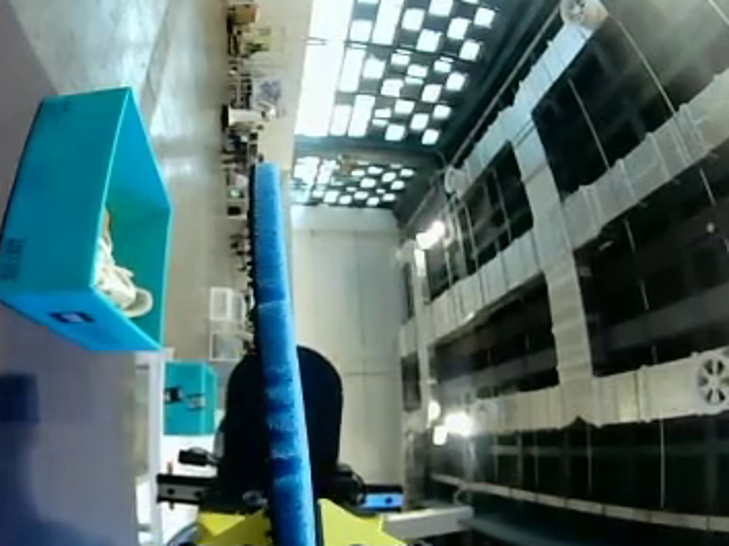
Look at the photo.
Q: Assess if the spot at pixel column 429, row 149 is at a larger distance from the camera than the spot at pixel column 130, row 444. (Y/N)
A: Y
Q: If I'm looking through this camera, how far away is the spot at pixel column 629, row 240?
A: 517 centimetres
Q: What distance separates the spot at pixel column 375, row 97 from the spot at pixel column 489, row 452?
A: 714 centimetres
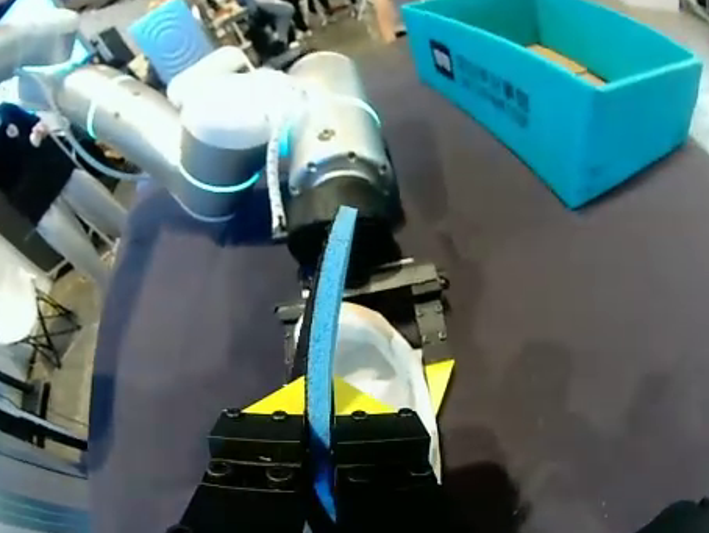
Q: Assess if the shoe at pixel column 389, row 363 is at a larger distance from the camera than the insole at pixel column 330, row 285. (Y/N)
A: Y
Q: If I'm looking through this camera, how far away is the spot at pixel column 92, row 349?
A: 151 centimetres
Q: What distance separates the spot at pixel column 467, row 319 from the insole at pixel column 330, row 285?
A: 20 centimetres
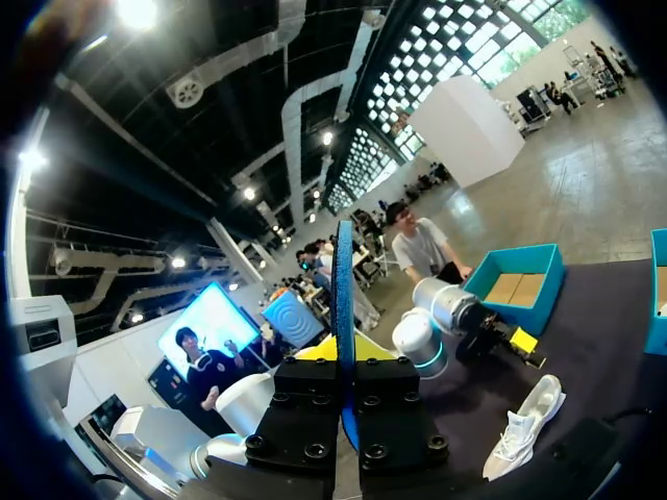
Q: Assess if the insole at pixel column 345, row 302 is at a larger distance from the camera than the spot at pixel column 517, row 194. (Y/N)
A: N
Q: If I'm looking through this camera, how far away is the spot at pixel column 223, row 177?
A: 503 centimetres
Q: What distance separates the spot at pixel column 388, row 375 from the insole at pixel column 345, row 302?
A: 4 centimetres
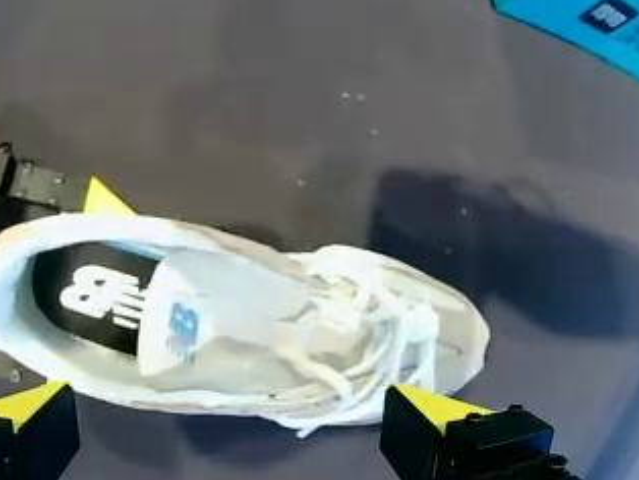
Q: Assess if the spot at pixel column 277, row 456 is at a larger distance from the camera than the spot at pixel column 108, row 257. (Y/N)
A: Y
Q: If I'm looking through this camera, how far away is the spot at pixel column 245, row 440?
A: 26 centimetres
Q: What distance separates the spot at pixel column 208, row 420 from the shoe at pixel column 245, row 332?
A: 11 centimetres
